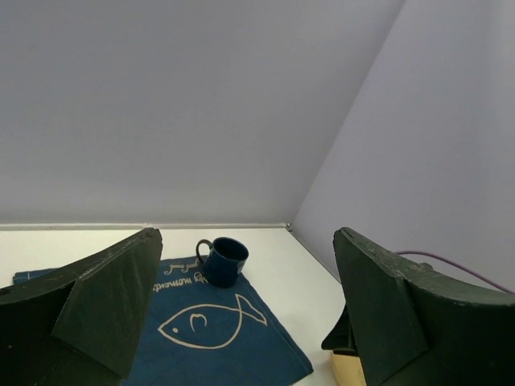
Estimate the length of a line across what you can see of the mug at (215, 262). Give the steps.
True size ≈ 10.8 cm
Opposite edges: (207, 280), (228, 238)
Apparent size = √((228 − 207)² + (280 − 238)²) = 47 px
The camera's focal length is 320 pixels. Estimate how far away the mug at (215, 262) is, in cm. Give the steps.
Distance = focal length × true size / apparent size = 320 × 10.8 / 47 = 73.5 cm
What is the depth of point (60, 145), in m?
0.626
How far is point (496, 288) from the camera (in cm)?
70.0
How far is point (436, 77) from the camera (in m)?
0.807
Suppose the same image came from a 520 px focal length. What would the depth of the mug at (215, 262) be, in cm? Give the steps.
Distance = focal length × true size / apparent size = 520 × 10.8 / 47 = 119.5 cm
